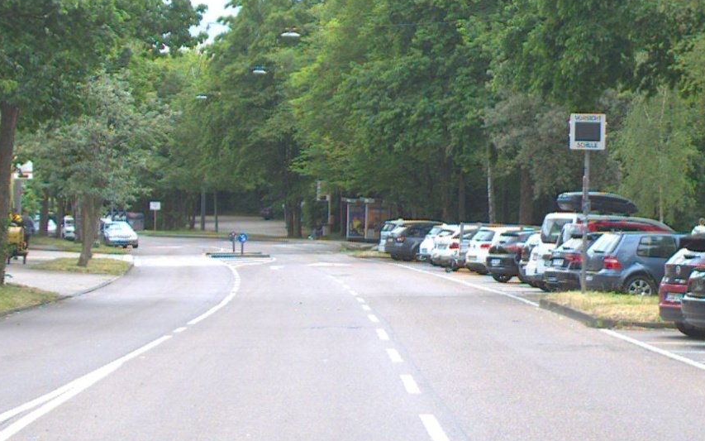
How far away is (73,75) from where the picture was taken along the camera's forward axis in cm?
5163

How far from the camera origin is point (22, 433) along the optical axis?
20.7m

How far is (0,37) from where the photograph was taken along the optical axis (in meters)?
46.2

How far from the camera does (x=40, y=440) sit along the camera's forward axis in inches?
787

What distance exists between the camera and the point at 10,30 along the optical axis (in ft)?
152

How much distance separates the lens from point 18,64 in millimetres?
47545

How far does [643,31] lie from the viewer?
5556cm

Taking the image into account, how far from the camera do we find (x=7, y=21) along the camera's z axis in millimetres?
46141

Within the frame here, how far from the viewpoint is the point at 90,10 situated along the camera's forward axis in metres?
44.6
